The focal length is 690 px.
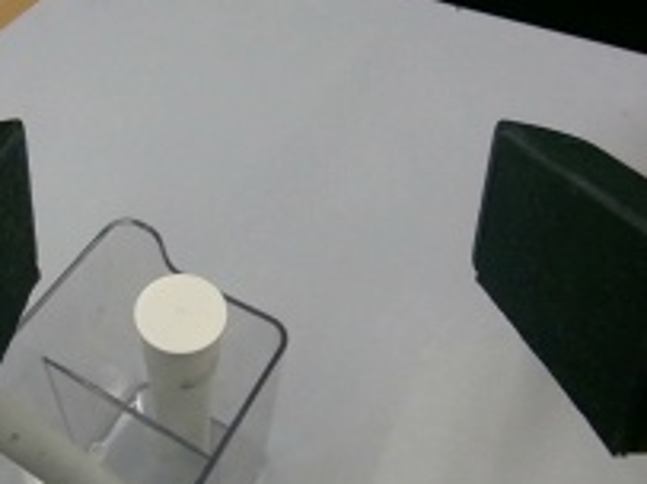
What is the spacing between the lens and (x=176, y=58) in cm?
41.1

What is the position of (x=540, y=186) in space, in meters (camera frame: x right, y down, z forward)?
(0.028, -0.007, 0.095)

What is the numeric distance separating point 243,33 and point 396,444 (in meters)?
0.272

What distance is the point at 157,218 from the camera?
0.333m

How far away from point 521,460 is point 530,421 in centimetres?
1.7

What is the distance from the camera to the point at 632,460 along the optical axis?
0.949 feet

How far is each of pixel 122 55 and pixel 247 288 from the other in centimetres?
18.7

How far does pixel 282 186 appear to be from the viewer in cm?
35.5

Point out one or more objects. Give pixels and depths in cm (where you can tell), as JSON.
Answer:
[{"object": "leaning white stick", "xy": [58, 453]}, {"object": "upright white cylinder", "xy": [180, 323], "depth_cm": 20.6}]

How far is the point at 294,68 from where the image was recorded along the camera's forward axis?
41.6 cm

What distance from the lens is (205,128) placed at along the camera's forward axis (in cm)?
37.6

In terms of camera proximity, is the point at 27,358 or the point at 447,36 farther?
the point at 447,36

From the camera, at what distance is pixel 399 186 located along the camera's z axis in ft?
1.196

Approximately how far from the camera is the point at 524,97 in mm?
419

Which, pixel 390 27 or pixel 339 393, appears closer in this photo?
pixel 339 393

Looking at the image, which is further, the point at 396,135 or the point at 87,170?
the point at 396,135

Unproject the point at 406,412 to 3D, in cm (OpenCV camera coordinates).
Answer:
(3.1, 6.7, 28.9)

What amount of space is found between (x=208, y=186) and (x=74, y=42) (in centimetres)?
15.0
